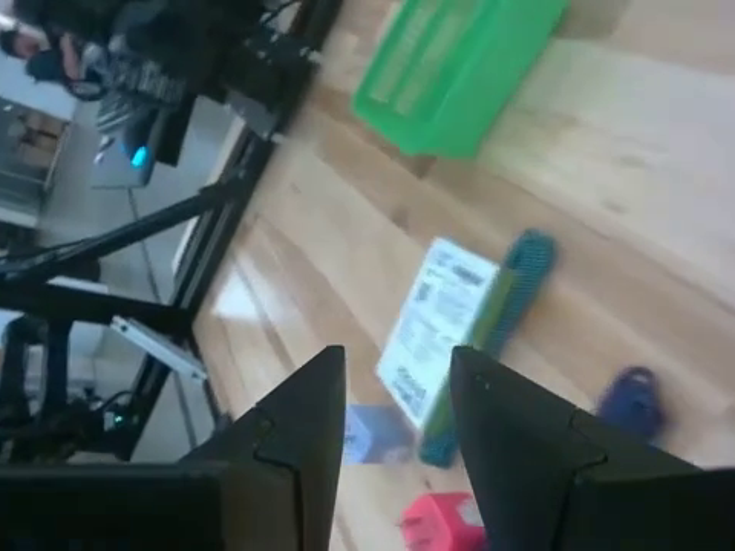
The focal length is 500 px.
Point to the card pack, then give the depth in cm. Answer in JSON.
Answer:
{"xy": [435, 331], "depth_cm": 33.2}

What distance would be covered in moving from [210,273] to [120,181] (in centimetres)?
45.4

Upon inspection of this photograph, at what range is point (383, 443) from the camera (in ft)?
1.13

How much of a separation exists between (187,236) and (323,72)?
0.35 meters

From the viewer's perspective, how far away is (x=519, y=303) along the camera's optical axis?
31.0 centimetres

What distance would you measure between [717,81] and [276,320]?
431 millimetres

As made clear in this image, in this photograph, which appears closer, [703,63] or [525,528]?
[525,528]

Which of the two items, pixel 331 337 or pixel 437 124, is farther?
pixel 331 337

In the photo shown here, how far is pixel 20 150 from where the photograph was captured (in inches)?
173.48

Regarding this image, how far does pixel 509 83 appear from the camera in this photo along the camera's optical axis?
0.35 m

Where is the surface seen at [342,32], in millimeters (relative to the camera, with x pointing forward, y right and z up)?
(582, -30, 285)

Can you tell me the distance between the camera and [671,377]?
24.7 centimetres

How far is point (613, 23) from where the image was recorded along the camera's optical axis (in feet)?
1.03

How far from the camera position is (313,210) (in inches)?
21.31

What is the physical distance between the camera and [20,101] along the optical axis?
14.103ft

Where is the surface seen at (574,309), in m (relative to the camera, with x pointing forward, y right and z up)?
(0.292, 0.120, -0.020)

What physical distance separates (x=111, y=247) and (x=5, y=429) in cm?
32.8

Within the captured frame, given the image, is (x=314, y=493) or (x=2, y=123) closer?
(x=314, y=493)
